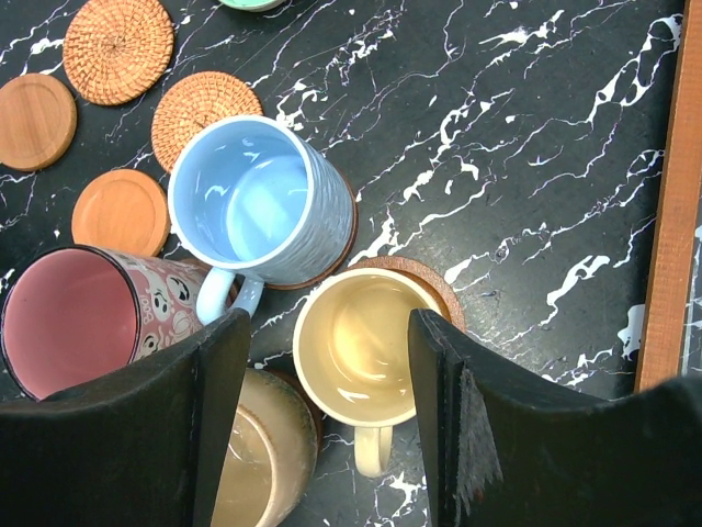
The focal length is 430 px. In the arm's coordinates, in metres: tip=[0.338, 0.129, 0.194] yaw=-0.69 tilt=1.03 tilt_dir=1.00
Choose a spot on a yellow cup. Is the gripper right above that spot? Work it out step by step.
Yellow cup: at (349, 340)
Going straight down, the gripper lands at: (376, 321)
Error right in the picture ≈ -0.020 m
Error up in the picture ≈ -0.014 m
Picture right, in the arm's axes = (cos(yaw), sin(yaw)) = (cos(-0.69), sin(-0.69)) = (0.771, -0.637)
Picture up, in the arm's axes = (-sin(yaw), cos(yaw)) = (0.637, 0.771)
Move = error right · picture right + error up · picture up = -0.020 · (0.771, -0.637) + (-0.014) · (0.637, 0.771) = (-0.024, 0.002) m
Goal = tip + move = (0.338, 0.129) + (-0.024, 0.002) = (0.314, 0.131) m
Length of the move = √((-0.024)² + 0.002²) = 0.024 m
Lined up (within 0.02 m)? 0.024 ≥ 0.02, so no
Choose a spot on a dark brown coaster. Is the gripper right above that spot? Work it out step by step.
Dark brown coaster: at (432, 282)
Going straight down, the gripper lands at: (376, 321)
Error right in the picture ≈ 0.040 m
Error up in the picture ≈ 0.027 m
Picture right, in the arm's axes = (cos(yaw), sin(yaw)) = (cos(-0.69), sin(-0.69)) = (0.771, -0.637)
Picture up, in the arm's axes = (-sin(yaw), cos(yaw)) = (0.637, 0.771)
Move = error right · picture right + error up · picture up = 0.040 · (0.771, -0.637) + 0.027 · (0.637, 0.771) = (0.048, -0.005) m
Goal = tip + move = (0.338, 0.129) + (0.048, -0.005) = (0.386, 0.124) m
Length of the move = √(0.048² + (-0.005)²) = 0.048 m
Lined up (within 0.02 m)? 0.048 ≥ 0.02, so no
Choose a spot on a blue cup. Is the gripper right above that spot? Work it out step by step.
Blue cup: at (261, 208)
Going straight down, the gripper lands at: (376, 321)
Error right in the picture ≈ -0.087 m
Error up in the picture ≈ 0.085 m
Picture right, in the arm's axes = (cos(yaw), sin(yaw)) = (cos(-0.69), sin(-0.69)) = (0.771, -0.637)
Picture up, in the arm's axes = (-sin(yaw), cos(yaw)) = (0.637, 0.771)
Move = error right · picture right + error up · picture up = -0.087 · (0.771, -0.637) + 0.085 · (0.637, 0.771) = (-0.013, 0.121) m
Goal = tip + move = (0.338, 0.129) + (-0.013, 0.121) = (0.325, 0.250) m
Length of the move = √((-0.013)² + 0.121²) = 0.122 m
Lined up (within 0.02 m)? 0.122 ≥ 0.02, so no
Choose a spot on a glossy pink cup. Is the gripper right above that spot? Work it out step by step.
Glossy pink cup: at (89, 310)
Going straight down, the gripper lands at: (376, 321)
Error right in the picture ≈ -0.173 m
Error up in the picture ≈ 0.006 m
Picture right, in the arm's axes = (cos(yaw), sin(yaw)) = (cos(-0.69), sin(-0.69)) = (0.771, -0.637)
Picture up, in the arm's axes = (-sin(yaw), cos(yaw)) = (0.637, 0.771)
Move = error right · picture right + error up · picture up = -0.173 · (0.771, -0.637) + 0.006 · (0.637, 0.771) = (-0.130, 0.115) m
Goal = tip + move = (0.338, 0.129) + (-0.130, 0.115) = (0.208, 0.244) m
Length of the move = √((-0.130)² + 0.115²) = 0.174 m
Lined up (within 0.02 m)? 0.174 ≥ 0.02, so no
